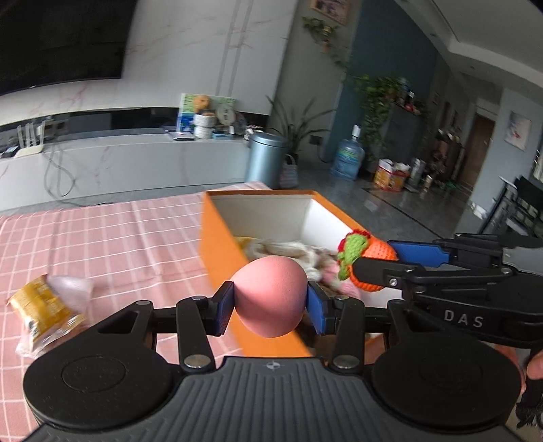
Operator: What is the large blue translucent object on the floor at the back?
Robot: It is a large water bottle.
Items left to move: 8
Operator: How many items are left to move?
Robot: 8 items
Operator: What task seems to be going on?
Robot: The gripper seems to be moving items into or out of an open box on the table.
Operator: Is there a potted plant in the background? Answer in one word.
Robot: Yes
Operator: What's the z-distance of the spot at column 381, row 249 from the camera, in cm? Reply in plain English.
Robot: Roughly 17.0 cm.
